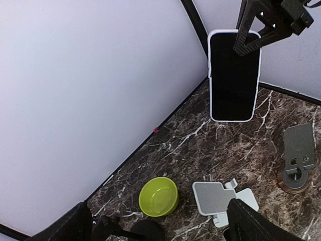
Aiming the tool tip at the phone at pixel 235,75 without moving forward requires 10.9 centimetres right and 5.6 centimetres up.
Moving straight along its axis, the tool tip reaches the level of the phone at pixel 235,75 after 16.7 centimetres.
